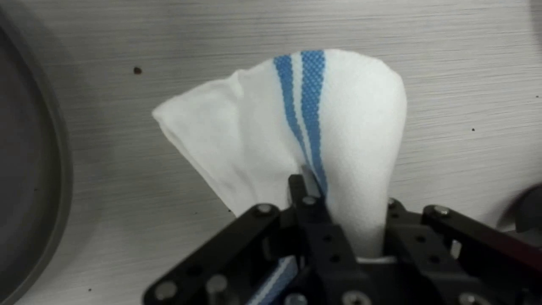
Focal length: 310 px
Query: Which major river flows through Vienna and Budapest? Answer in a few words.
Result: the Danube
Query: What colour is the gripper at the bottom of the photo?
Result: The gripper is black.
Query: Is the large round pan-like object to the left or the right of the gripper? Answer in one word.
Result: left
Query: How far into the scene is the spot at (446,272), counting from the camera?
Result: approx. 84 millimeters
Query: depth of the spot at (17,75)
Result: approx. 222 millimeters
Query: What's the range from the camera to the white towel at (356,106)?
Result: approx. 144 millimeters
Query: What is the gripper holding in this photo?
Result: a white towel with blue stripes
